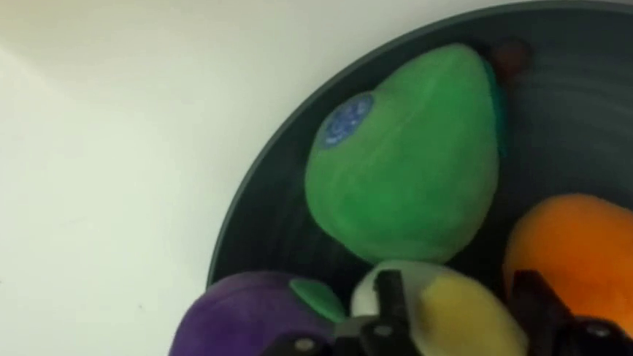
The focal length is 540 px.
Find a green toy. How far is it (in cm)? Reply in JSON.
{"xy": [403, 162], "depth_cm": 16.3}
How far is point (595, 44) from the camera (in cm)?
17.7
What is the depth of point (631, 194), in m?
0.20
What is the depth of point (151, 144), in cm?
23.5
